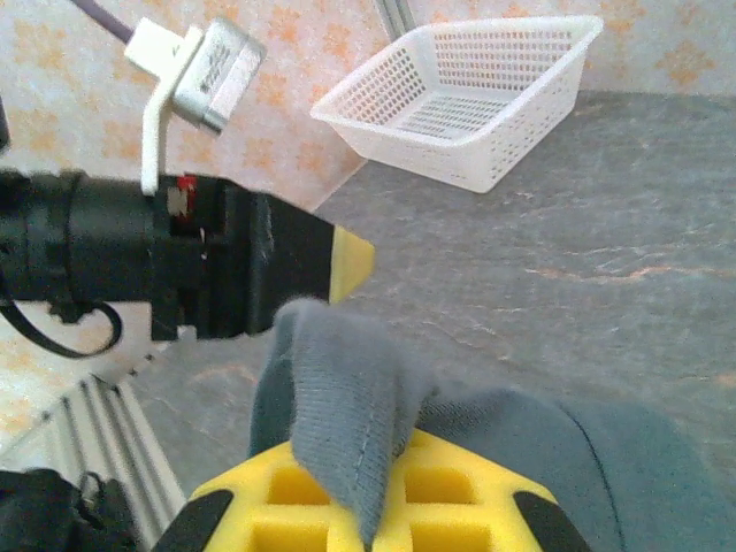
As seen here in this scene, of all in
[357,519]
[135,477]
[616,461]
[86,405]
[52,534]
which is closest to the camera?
[357,519]

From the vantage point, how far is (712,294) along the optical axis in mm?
359

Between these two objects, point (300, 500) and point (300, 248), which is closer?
point (300, 500)

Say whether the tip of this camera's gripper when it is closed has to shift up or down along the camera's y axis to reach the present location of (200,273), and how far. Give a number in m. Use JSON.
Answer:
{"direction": "up", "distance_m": 0.035}

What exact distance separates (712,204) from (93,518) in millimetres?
648

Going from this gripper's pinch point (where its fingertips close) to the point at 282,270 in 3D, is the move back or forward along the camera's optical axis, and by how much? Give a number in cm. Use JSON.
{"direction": "forward", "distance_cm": 9.0}

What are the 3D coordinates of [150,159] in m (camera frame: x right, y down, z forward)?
(-0.088, -0.045, 0.177)

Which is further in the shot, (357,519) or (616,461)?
(616,461)

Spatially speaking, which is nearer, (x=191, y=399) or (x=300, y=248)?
(x=300, y=248)

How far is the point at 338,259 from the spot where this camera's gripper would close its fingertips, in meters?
0.110

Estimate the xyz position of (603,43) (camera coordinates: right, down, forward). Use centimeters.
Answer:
(28.9, -28.8, 55.9)

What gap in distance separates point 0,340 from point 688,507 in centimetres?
72.6

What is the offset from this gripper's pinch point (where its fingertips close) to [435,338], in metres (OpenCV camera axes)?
(0.061, 0.030, 0.347)

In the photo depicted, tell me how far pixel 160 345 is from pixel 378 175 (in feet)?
1.334

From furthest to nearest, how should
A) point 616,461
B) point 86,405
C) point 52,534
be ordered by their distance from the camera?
point 86,405, point 52,534, point 616,461

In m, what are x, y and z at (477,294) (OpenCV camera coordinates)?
(0.106, 0.023, 0.456)

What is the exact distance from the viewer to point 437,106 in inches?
29.42

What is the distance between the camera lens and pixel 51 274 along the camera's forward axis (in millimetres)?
172

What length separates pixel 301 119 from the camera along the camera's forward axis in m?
0.724

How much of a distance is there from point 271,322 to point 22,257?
96 millimetres

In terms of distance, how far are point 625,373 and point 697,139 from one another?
296 mm

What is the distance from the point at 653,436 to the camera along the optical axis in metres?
0.299

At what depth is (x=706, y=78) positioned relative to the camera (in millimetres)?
505

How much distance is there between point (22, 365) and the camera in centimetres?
58.7

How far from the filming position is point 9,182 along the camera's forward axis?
0.170 m

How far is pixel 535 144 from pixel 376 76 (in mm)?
304

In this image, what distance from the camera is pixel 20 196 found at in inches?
6.73
